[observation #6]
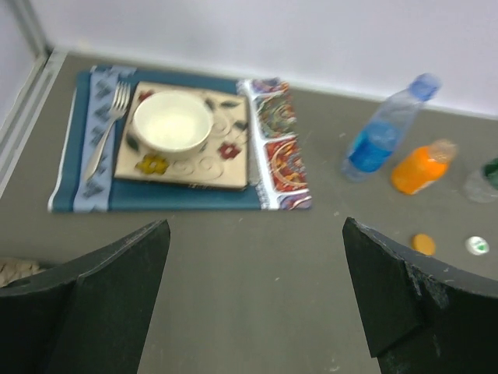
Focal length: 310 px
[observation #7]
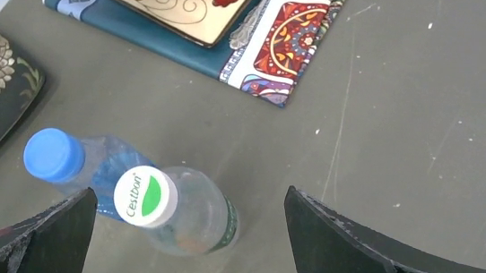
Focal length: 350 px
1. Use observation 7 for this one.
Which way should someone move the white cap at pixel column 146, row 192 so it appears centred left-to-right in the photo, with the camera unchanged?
Right
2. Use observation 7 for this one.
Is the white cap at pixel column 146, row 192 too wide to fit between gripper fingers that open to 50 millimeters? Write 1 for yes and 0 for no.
0
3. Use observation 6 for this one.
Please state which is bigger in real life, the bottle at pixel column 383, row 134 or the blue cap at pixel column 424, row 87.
The bottle
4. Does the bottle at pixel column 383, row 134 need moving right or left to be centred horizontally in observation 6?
Left
